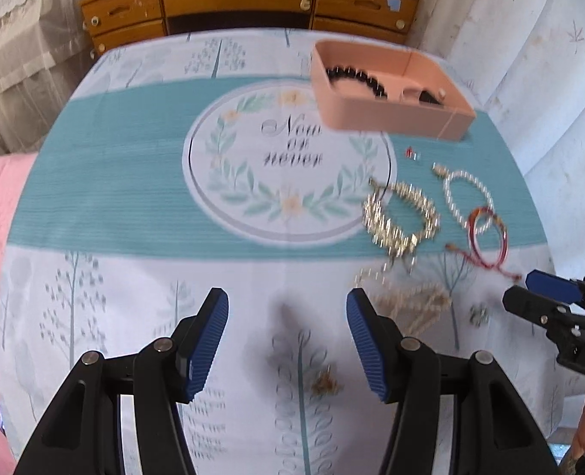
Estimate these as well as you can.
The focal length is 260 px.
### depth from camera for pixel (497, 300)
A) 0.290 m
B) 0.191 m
B

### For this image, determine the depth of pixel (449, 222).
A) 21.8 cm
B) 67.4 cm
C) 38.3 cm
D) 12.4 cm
A

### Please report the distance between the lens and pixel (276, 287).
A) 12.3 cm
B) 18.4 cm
B

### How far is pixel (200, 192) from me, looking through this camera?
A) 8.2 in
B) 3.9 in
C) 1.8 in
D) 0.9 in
A

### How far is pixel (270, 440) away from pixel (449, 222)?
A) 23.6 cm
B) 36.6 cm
A

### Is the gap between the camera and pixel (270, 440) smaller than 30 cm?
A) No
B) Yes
B

